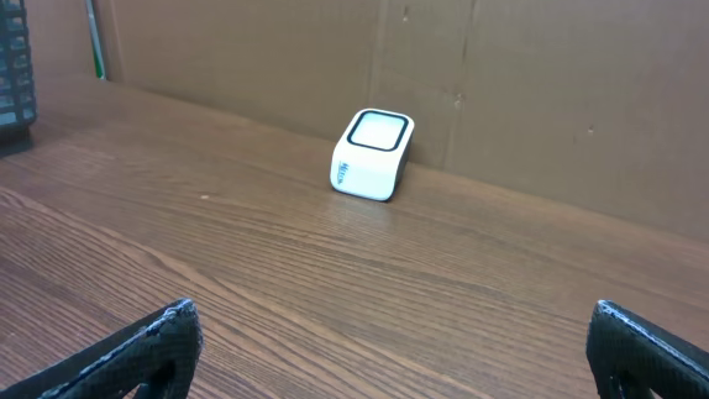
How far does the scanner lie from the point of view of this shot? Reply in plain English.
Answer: Maybe 522 millimeters.
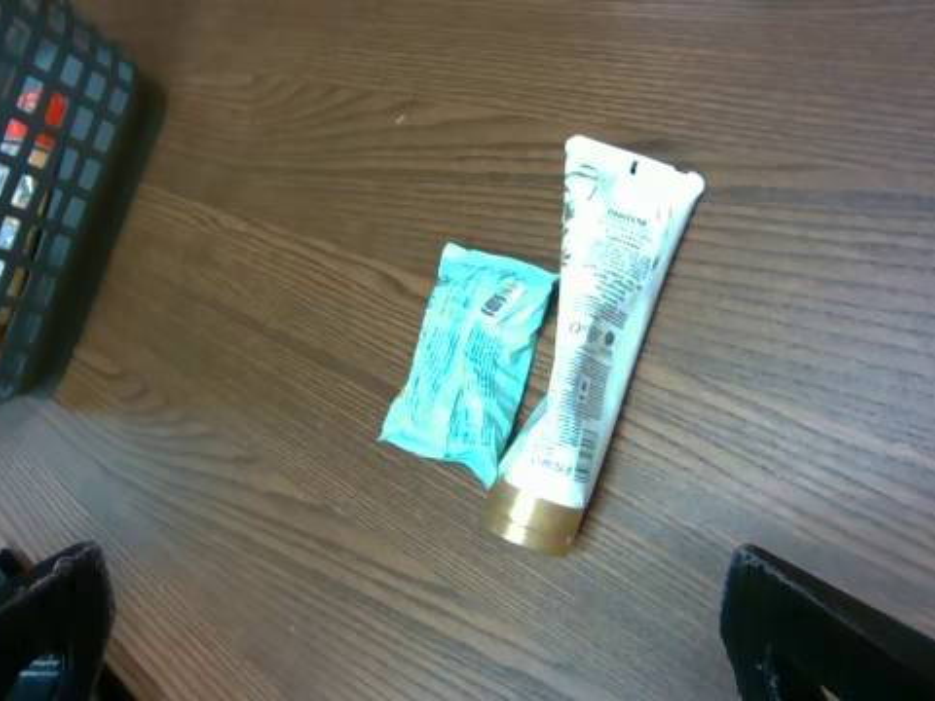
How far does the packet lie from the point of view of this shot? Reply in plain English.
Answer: Maybe 351 millimeters.
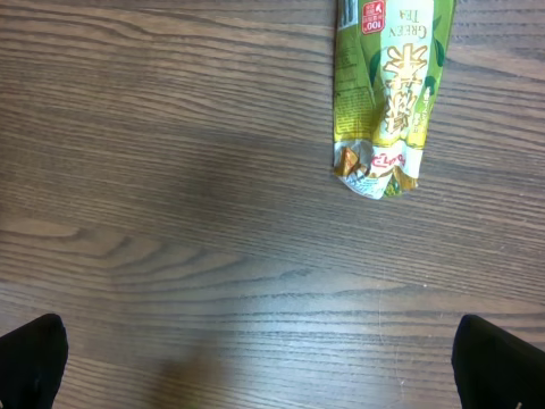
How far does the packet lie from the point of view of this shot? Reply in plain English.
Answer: Maybe 194 millimeters.
